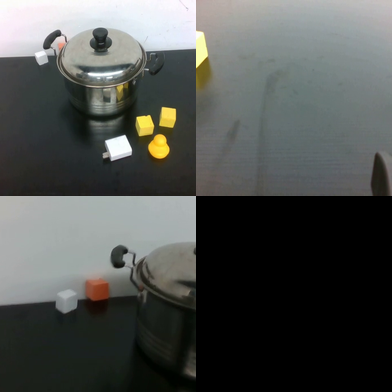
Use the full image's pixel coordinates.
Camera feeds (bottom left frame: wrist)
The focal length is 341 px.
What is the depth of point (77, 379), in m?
0.477
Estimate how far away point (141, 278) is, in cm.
51.2
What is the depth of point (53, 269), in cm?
67.0
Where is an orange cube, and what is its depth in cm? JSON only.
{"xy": [97, 289], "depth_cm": 69.0}
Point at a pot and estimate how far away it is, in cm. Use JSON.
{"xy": [170, 341], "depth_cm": 48.4}
